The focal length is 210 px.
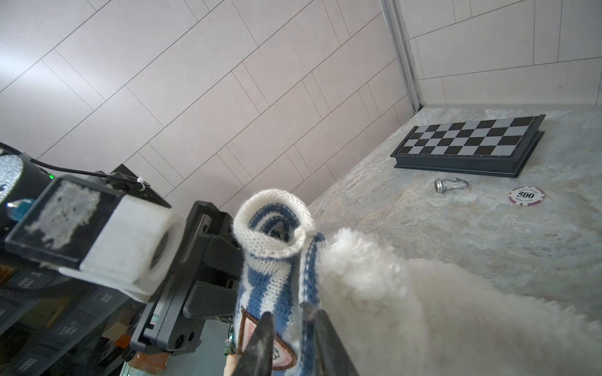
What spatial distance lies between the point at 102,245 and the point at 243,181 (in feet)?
2.069

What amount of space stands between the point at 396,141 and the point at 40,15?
91.8 cm

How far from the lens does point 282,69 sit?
618mm

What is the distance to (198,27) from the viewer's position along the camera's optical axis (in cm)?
53.5

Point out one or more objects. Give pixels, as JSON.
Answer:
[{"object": "teddy bear", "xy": [407, 309]}]

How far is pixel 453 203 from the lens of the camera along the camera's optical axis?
1.386ft

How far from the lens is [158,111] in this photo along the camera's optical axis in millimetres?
569

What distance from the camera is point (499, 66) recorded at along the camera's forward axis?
502mm

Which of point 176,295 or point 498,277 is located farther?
point 498,277

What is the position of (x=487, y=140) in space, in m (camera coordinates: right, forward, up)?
(0.403, 0.430, 0.119)

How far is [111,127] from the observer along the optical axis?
55.3cm

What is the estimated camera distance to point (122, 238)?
7.8 centimetres

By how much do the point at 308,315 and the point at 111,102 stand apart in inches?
27.71

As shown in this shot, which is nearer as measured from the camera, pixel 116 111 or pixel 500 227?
pixel 500 227

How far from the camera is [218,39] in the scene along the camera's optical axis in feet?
1.818

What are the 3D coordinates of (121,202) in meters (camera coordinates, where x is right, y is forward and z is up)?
(-0.064, 0.080, 0.000)

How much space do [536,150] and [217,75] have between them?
0.731 m

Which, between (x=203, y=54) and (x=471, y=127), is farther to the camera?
(x=203, y=54)
